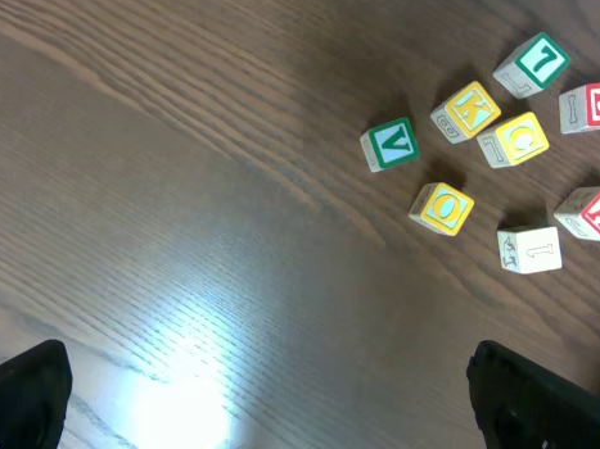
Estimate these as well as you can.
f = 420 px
**If this photo were printed on thin paper and viewed from the back against a light, which side would the yellow-faced cube at x=511, y=141 be on, right or left?**
Left

**In the camera's view, which direction should the gripper travel to get farther from the red-lettered block at x=594, y=107, left or right?**
Left

**Suppose a robot must pull the yellow-faced cube at x=511, y=141, not push it, so it lines up with the image centre. Which side of the yellow-faced cube at x=511, y=141 should the gripper hold, left or right?**
Left

